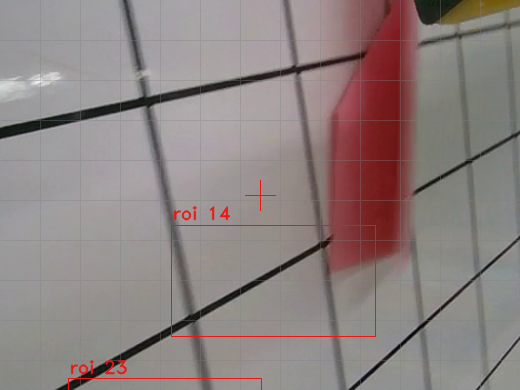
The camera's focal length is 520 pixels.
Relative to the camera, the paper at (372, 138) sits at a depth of 337 mm.
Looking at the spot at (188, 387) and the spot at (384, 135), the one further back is the spot at (384, 135).
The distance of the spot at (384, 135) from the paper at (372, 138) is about 14 mm.
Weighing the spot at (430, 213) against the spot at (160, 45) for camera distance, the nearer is the spot at (160, 45).
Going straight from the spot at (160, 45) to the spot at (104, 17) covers 28 mm.
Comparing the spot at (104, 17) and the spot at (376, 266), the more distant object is the spot at (376, 266).
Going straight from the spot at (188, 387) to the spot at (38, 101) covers 144 mm.
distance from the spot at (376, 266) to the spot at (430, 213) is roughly 78 mm
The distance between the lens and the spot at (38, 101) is 180 mm.
